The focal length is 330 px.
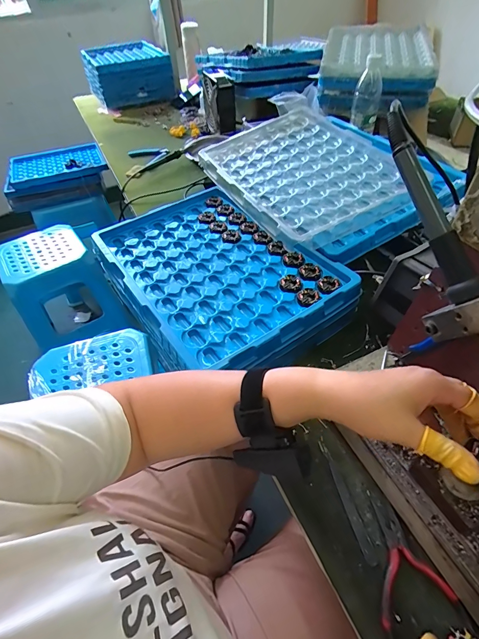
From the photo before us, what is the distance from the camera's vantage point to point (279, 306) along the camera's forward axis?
0.46 m

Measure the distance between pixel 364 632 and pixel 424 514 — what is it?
0.11 m

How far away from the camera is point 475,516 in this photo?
0.859ft

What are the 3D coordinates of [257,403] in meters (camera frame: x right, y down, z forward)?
(0.016, 0.074, 0.295)

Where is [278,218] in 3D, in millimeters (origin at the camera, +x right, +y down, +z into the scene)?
(64, -165, 543)

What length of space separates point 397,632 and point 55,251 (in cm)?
146.8

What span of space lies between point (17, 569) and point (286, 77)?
118.5cm

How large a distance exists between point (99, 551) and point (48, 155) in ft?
5.75

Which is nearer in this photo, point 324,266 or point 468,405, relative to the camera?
point 468,405

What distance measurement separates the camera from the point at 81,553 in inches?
9.04

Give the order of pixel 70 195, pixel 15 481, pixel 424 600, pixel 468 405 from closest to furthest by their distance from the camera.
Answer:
pixel 15 481, pixel 468 405, pixel 424 600, pixel 70 195

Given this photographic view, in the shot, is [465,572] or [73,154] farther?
[73,154]

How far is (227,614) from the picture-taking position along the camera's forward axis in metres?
0.42

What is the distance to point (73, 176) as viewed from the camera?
4.585 feet

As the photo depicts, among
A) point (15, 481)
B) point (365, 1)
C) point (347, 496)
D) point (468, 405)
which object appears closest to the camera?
point (15, 481)

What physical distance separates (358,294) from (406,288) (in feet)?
0.26

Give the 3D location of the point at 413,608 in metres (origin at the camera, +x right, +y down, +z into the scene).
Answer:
(0.149, 0.248, 0.286)

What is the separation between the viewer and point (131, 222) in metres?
0.60

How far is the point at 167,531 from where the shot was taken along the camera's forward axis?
0.46 m

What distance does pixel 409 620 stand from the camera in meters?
0.28

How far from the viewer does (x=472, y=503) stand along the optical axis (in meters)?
0.27

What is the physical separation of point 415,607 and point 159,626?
0.21 m

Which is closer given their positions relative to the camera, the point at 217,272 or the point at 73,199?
the point at 217,272
